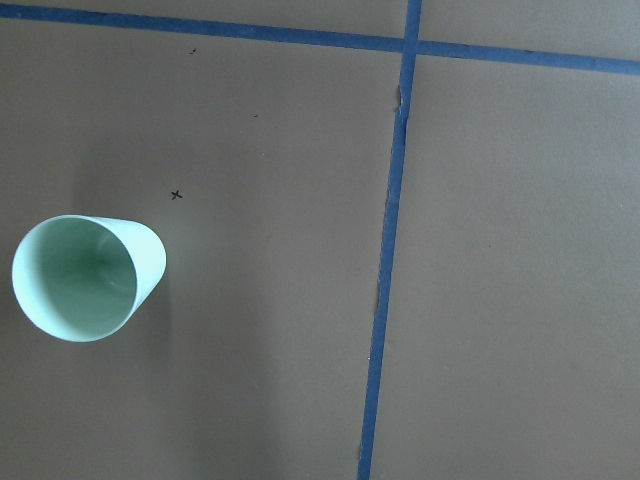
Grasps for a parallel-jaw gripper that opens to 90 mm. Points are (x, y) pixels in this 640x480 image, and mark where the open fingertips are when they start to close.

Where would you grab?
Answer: [[79, 205], [133, 325]]

